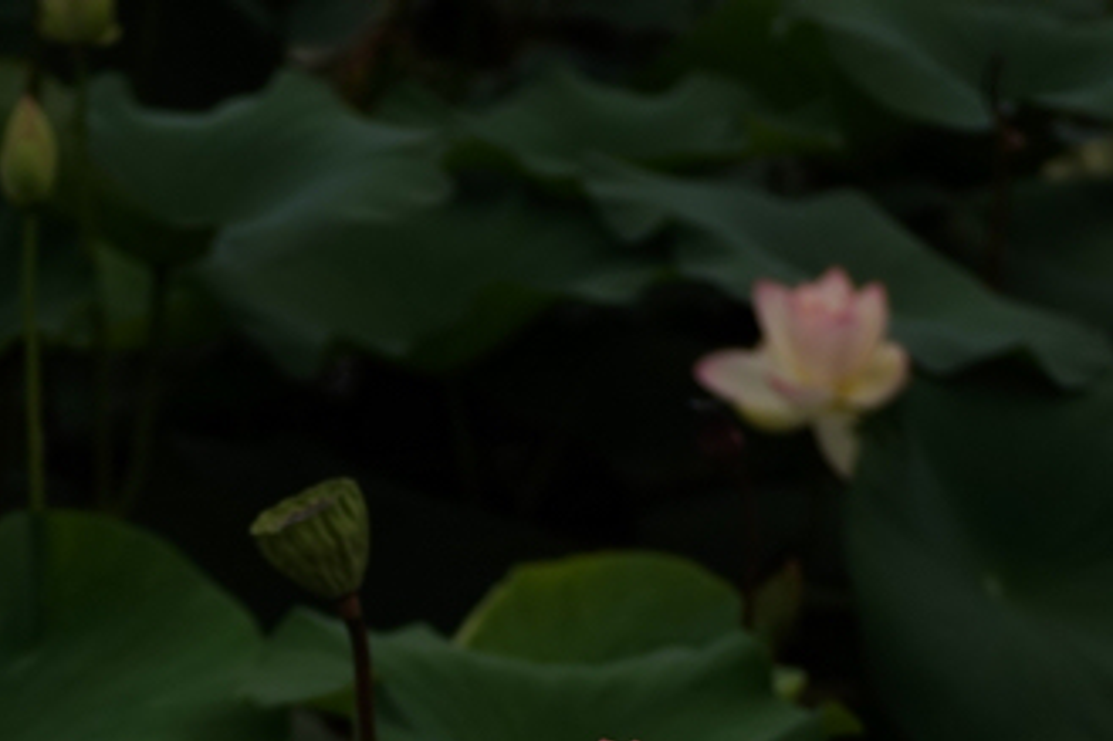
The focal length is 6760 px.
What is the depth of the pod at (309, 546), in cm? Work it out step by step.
Edge pixels: (330, 478), (330, 601)
True size ≈ 6.7 cm
Size in pixels = 601 - 478 = 123 px
Depth = focal length * true size / size in pixels = 6760 * 6.7 / 123 = 368.2 cm
